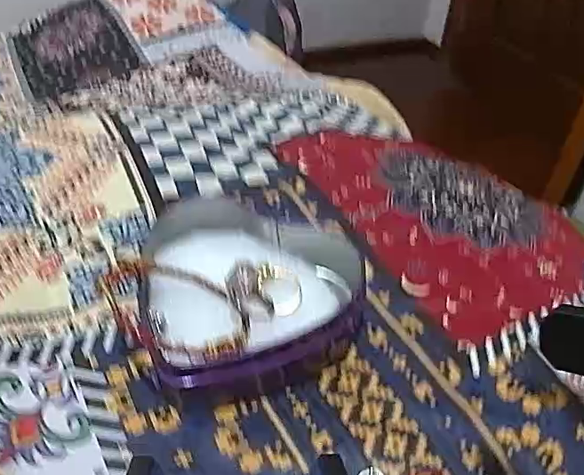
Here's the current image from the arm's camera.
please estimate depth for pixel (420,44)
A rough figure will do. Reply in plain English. 85 inches or so.
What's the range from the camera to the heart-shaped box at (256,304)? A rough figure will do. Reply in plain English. The heart-shaped box at (256,304) sits about 9 inches away.
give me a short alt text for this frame Open box of jewellery on patterned fabric
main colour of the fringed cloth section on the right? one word Red
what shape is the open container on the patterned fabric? heart-shaped
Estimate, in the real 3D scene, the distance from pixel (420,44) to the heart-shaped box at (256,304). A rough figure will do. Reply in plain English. Somewhere around 86 inches.
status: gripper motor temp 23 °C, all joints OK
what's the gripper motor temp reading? 23 °C
